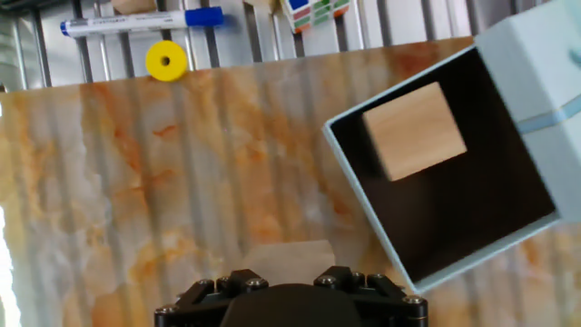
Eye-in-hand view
Any idea how wide the block seen at (412, 128) is?
A) 9.0in
B) 1.3in
C) 2.5in
D) 4.7in
C)
I need to know which is nearer the camera, the blue marker or the block seen at (412, 128).
A) the blue marker
B) the block
B)
What is the distance between the camera and the box seen at (450, 213)?
A) 12.5in
B) 8.2in
A)
